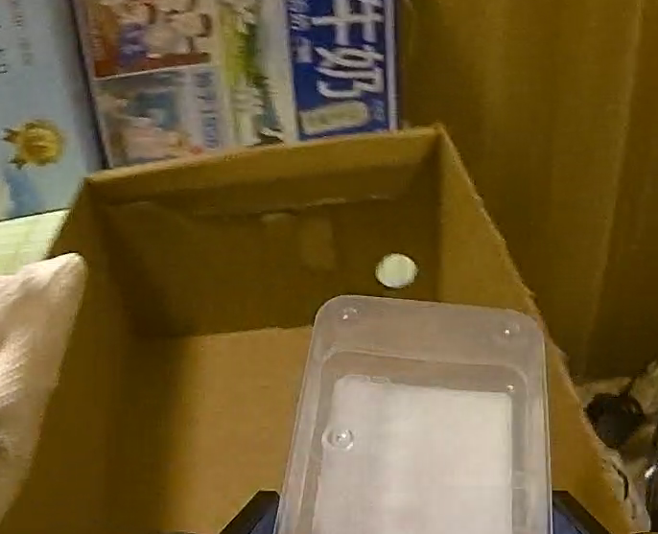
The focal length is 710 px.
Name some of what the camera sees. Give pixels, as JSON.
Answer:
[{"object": "clear plastic case", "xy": [420, 468]}]

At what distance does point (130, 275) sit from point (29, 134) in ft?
0.817

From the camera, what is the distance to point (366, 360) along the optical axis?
0.486 feet

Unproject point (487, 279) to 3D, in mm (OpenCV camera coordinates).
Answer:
(75, 6, 336)

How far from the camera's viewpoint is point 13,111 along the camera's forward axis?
23.14 inches

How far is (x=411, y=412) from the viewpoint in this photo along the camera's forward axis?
139mm

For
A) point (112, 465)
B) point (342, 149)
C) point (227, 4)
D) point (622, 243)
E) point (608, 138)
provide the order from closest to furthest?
point (112, 465)
point (342, 149)
point (227, 4)
point (608, 138)
point (622, 243)

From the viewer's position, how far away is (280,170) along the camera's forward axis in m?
0.412

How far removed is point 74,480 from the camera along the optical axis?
32.1cm

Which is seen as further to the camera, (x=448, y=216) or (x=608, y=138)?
(x=608, y=138)

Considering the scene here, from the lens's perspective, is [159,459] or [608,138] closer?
[159,459]

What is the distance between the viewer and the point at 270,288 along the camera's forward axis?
1.502ft

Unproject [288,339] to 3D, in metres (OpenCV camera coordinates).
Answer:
(-0.027, 0.047, 0.466)

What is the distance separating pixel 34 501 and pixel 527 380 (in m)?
0.220

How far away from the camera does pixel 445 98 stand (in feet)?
2.430

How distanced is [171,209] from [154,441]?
136 millimetres

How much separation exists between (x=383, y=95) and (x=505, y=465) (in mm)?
533

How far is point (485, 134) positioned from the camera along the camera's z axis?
768 millimetres
